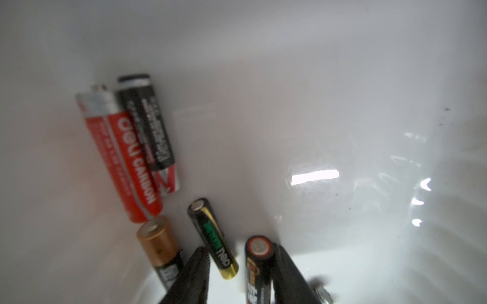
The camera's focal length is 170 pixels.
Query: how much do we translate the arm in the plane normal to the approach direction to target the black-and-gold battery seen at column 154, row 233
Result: left: 1.5 in, up: 1.0 in
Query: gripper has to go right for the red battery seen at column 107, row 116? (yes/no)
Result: no
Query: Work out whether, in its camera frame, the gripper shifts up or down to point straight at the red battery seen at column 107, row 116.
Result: up
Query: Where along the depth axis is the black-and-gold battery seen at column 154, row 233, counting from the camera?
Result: 3.0 in
